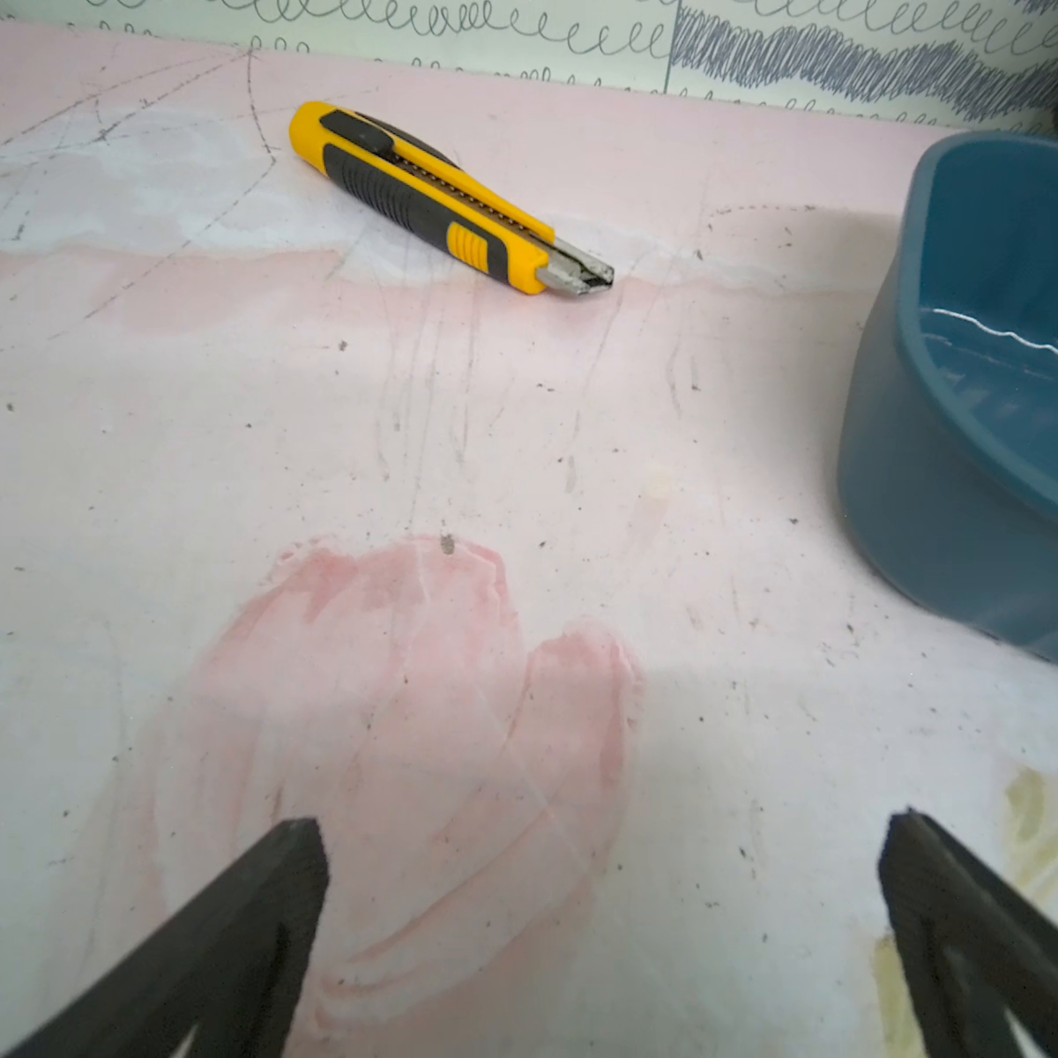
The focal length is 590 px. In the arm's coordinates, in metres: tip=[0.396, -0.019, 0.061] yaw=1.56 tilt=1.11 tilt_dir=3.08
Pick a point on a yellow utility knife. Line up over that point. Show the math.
Yellow utility knife: pixel (398, 174)
Spot straight below the gripper: (585, 889)
Error right in the image: about -0.077 m
Error up in the image: about 0.223 m
Image right, in the arm's axes = (cos(yaw), sin(yaw)) = (cos(1.56), sin(1.56)) = (0.011, 1.000)
Image up, in the arm's axes = (-sin(yaw), cos(yaw)) = (-1.000, 0.011)
Move = error right * image right + error up * image up = -0.077 * (0.011, 1.000) + 0.223 * (-1.000, 0.011) = (-0.224, -0.075) m
Target = tip + move = (0.396, -0.019) + (-0.224, -0.075) = (0.172, -0.094) m
Distance to move = sqrt((-0.224)^2 + (-0.075)^2) = 0.236 m
Already lined up (within 0.02 m)? 0.236 >= 0.02, so no
